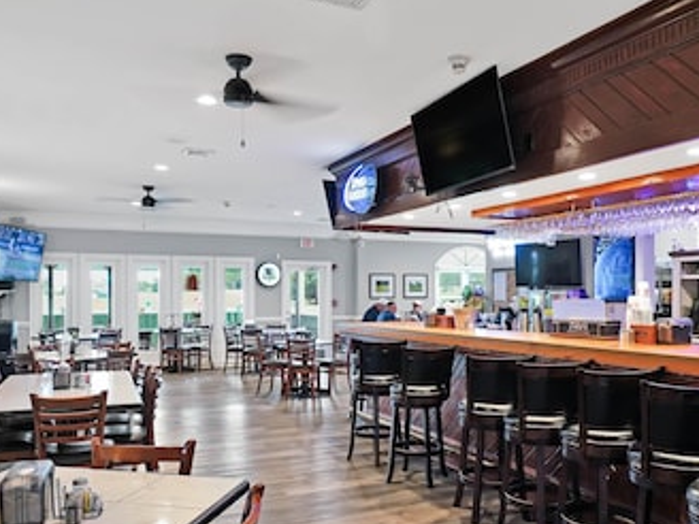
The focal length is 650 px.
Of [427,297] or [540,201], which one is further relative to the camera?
[427,297]

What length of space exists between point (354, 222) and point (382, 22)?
381 centimetres

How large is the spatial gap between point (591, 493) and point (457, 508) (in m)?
0.91

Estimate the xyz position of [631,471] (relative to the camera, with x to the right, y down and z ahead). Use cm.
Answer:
(133, 99, 299)

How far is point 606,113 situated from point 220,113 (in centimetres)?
310

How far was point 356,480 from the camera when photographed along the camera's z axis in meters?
5.16

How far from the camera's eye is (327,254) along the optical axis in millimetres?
14663

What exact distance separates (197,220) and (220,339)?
8.19 feet

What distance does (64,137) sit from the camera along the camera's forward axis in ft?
21.1

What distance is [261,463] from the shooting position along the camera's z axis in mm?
5729

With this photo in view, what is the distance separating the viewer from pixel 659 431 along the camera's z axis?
283 cm

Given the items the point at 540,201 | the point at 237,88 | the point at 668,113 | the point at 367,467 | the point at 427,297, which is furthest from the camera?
the point at 427,297

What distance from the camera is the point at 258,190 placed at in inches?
373

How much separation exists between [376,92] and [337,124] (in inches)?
37.4

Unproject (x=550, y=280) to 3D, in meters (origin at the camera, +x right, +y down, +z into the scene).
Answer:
(3.13, 0.29, 10.03)

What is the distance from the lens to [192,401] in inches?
358

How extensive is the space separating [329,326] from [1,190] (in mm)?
7118

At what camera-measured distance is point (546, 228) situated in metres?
6.78

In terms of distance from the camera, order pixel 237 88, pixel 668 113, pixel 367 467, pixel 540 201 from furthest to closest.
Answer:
pixel 540 201, pixel 367 467, pixel 237 88, pixel 668 113

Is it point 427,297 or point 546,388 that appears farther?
point 427,297

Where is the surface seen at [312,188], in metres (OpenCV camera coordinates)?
(-0.51, -1.01, 9.13)

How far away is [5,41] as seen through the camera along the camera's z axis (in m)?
4.04
